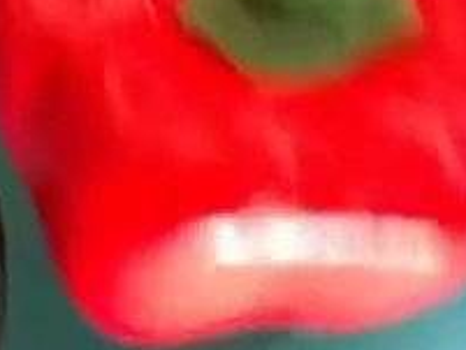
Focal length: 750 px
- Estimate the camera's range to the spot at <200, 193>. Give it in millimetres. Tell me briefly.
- Maybe 81 millimetres.
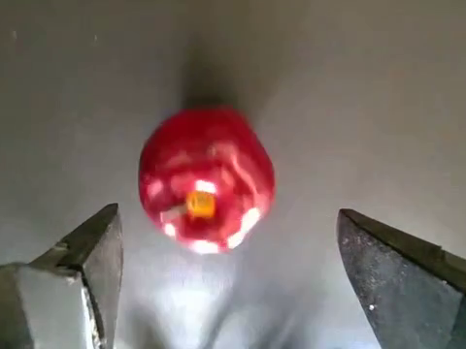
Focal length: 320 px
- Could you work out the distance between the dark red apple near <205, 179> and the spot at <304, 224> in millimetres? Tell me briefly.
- About 131 millimetres apart.
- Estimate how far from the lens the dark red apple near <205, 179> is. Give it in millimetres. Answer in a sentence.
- The camera is 133 millimetres from the dark red apple near <205, 179>.
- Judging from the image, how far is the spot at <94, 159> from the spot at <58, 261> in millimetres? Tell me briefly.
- Looks like 168 millimetres.
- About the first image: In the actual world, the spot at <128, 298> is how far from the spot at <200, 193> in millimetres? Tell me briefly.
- Estimated: 15 millimetres.
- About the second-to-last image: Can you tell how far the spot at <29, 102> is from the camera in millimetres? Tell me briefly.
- Somewhere near 89 millimetres.
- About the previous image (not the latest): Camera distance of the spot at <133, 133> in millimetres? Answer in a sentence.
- That's 82 millimetres.
